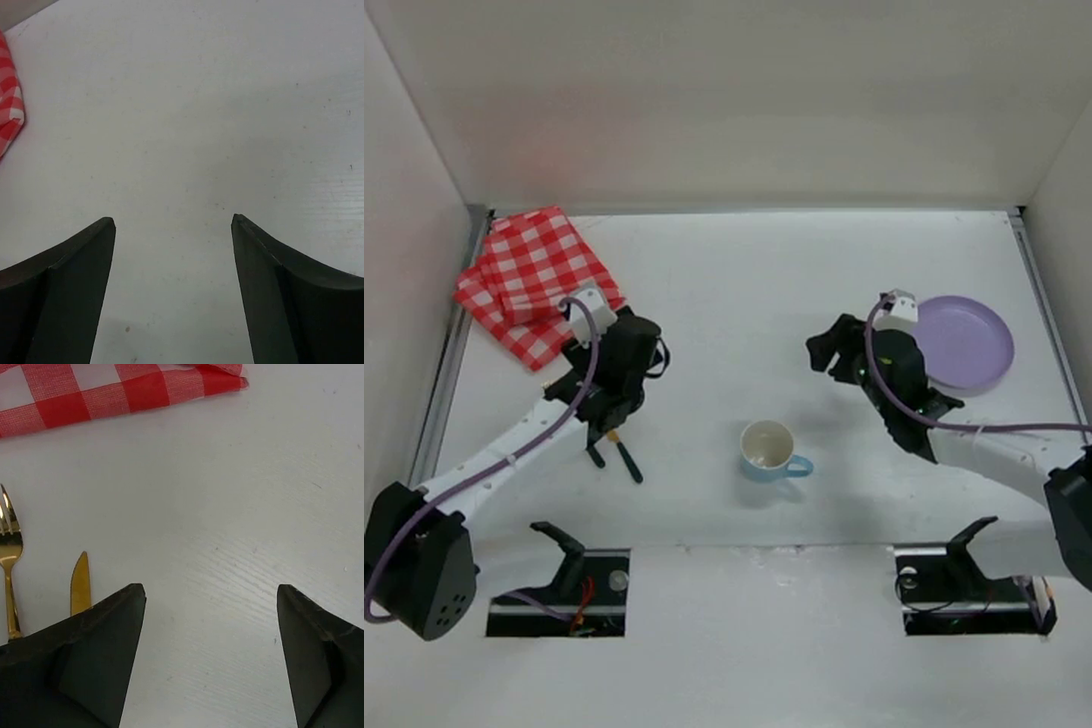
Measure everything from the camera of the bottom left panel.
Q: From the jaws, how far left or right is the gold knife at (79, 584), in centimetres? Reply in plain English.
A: The lateral shift required before the jaws line up with the gold knife at (79, 584) is 10.6 cm left.
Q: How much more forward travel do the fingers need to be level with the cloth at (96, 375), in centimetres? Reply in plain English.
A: Ignoring sideways offset, the cloth at (96, 375) is ahead of the fingertips along the approach axis by 18.4 cm.
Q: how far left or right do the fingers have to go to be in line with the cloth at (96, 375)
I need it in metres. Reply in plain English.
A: The side-to-side move that centers the gripper on the cloth at (96, 375) is 0.094 m left.
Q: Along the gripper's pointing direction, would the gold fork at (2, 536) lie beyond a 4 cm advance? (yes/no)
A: yes
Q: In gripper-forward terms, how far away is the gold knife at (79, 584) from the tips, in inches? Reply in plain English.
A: Measured along the approach axis, the fingertips are short of the gold knife at (79, 584) by 2.5 in.
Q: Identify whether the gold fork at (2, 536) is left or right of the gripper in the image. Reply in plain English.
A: To grasp the gold fork at (2, 536), the jaws have to slide left.
